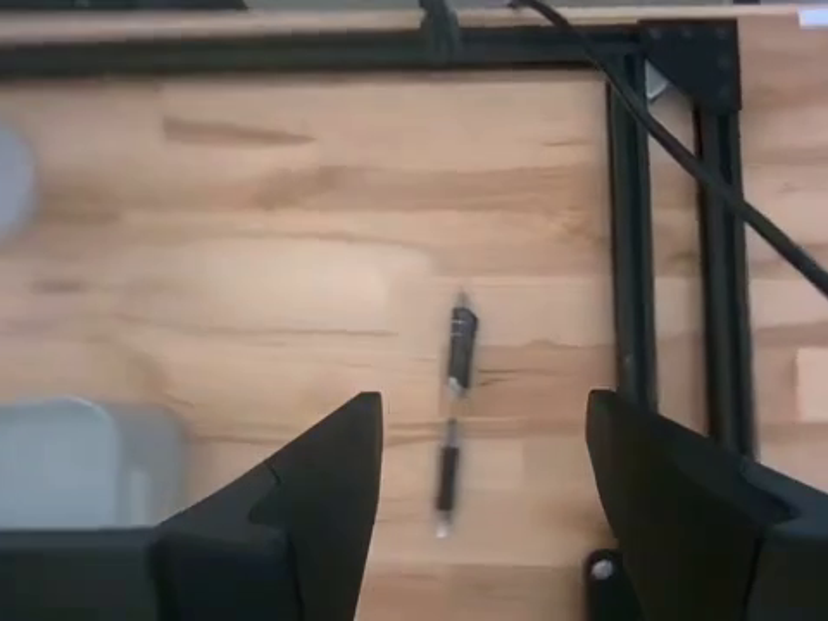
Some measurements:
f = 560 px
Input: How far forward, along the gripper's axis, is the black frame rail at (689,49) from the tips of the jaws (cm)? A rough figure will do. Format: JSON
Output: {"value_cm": 28}
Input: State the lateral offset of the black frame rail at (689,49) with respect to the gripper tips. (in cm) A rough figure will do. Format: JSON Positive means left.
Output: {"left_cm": -15}
